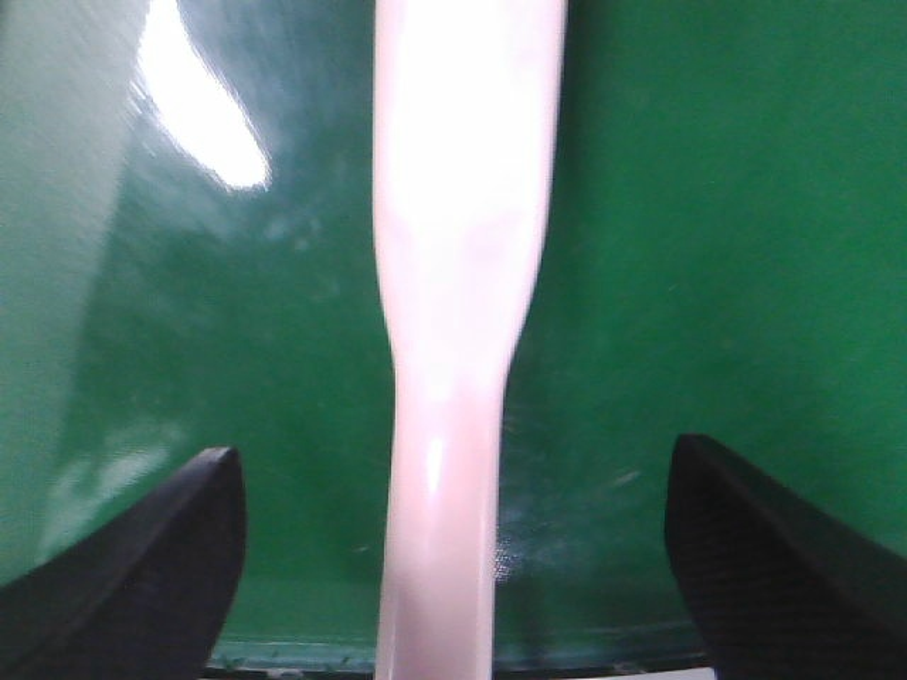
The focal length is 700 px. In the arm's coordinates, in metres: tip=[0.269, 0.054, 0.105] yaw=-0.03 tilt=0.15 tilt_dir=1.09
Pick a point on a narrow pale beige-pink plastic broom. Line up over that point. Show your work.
Narrow pale beige-pink plastic broom: at (468, 70)
Where the gripper would land: (445, 419)
Error right in the picture ≈ 0.004 m
Error up in the picture ≈ 0.073 m
Picture right, in the arm's axes = (cos(yaw), sin(yaw)) = (cos(-0.03), sin(-0.03)) = (1.000, -0.030)
Picture up, in the arm's axes = (-sin(yaw), cos(yaw)) = (0.030, 1.000)
Move = error right × picture right + error up × picture up = 0.004 × (1.000, -0.030) + 0.073 × (0.030, 1.000) = (0.006, 0.073) m
New position = tip + move = (0.269, 0.054) + (0.006, 0.073) = (0.275, 0.127) m
Length of the move = √(0.006² + 0.073²) = 0.073 m
Lined up before the move (within 0.02 m)? 0.073 ≥ 0.02, so no
